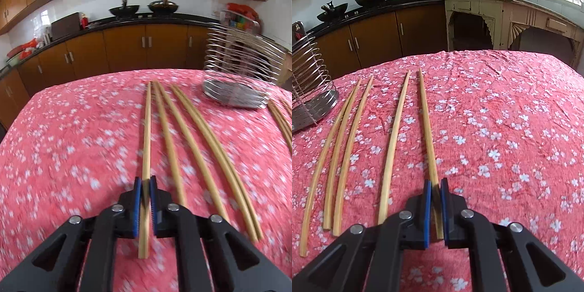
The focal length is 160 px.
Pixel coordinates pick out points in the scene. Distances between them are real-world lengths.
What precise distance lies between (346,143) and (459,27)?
1.317m

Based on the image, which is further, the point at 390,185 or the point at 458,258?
the point at 390,185

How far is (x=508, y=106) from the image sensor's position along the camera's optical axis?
0.191 metres

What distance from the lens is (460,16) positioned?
0.961m

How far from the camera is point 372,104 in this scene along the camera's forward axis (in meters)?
0.206

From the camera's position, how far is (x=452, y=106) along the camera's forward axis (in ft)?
0.633

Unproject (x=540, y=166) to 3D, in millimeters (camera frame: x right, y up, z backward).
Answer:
(102, -20, -133)

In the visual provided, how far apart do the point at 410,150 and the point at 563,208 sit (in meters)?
0.160

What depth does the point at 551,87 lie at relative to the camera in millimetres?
232

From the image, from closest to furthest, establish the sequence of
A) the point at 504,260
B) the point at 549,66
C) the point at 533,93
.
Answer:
the point at 504,260 → the point at 533,93 → the point at 549,66

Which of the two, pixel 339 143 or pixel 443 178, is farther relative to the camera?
pixel 339 143

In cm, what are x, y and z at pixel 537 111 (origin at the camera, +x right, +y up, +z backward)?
(13.7, 4.7, -18.3)

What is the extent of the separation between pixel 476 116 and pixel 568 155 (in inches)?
4.87

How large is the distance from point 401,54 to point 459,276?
1.415 metres

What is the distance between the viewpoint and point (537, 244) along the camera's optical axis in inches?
2.04

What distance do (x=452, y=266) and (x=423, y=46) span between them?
1.424m

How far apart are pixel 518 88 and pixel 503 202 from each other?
0.637ft

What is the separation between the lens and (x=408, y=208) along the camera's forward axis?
87 mm

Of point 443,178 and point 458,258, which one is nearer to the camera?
point 458,258

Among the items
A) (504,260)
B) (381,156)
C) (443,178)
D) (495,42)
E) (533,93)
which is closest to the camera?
(504,260)

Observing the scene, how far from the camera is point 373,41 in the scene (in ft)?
3.213

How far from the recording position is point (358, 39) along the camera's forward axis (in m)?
0.915

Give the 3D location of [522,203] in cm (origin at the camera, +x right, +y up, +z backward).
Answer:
(7.1, -4.8, -11.2)
